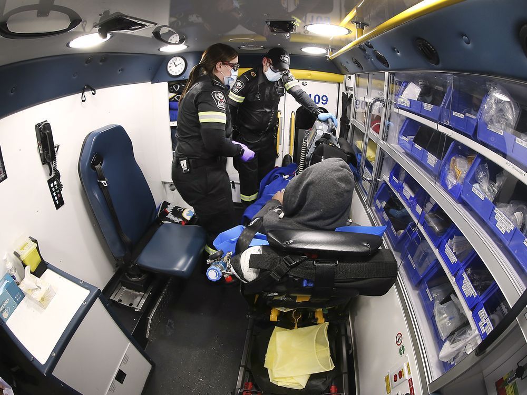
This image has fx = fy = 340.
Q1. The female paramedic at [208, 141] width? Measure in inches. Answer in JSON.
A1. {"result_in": 20.4}

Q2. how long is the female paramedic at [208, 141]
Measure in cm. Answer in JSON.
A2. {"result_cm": 138.8}

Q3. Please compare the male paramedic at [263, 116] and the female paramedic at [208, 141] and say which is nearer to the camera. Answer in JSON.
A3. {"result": "female paramedic"}

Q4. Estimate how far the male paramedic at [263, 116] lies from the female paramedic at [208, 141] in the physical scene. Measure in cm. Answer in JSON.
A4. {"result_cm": 85.6}

